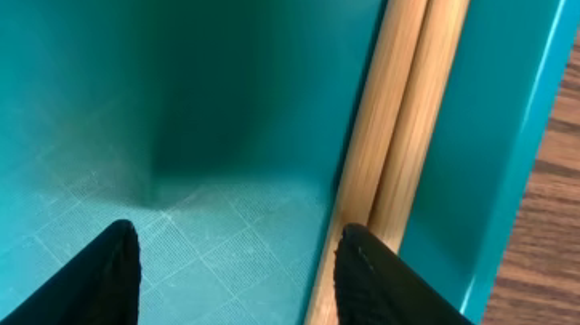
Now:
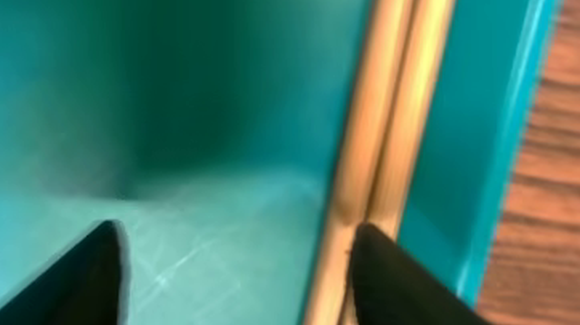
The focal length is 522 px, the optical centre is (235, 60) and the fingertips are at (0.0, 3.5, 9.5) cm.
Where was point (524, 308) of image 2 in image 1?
[556, 267]
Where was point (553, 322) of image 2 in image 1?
out of view
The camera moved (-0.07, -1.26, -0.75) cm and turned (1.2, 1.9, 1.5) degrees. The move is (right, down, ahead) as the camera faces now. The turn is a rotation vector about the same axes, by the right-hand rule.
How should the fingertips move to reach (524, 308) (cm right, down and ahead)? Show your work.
In image 1: (556, 267)
Lens distortion: small
With the camera's turn undone = (556, 267) rotated by (-1.2, -1.9, -1.5) degrees = (540, 267)
Parallax in y = 267 - 308 = -41 px
Pixels from centre = 267 - 60 = 207 px
Depth = (focal length × move down - pixels from centre × move ahead) / parallax = (522 × (-1.26) - 207 × (-0.75)) / (-41) = (-657.72 - (-155.25)) / (-41) = -502.47 / (-41) = 12.3 cm
Right of the camera = (x - centre x) × depth / focal length = (524 - 235) × 12.3 / 522 = 6.8 cm
Down from the camera = (y - centre y) × depth / focal length = (308 - 60) × 12.3 / 522 = 5.8 cm
From the fingertips = (right, down, depth) - fingertips = (6.8, 5.8, 12.3) - (0.0, 3.5, 9.5) = (6.8, 2.3, 2.8) cm
Between the fingers? no
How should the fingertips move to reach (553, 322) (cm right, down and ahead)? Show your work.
In image 1: out of view, so can't triangulate
Estimated depth ≈ 12.3 cm
Right of the camera ≈ 7.6 cm
Down from the camera ≈ 6.3 cm
From the fingertips = (right, down, depth) - fingertips = (7.6, 6.3, 12.3) - (0.0, 3.5, 9.5) = (7.6, 2.8, 2.8) cm
Between the fingers? no
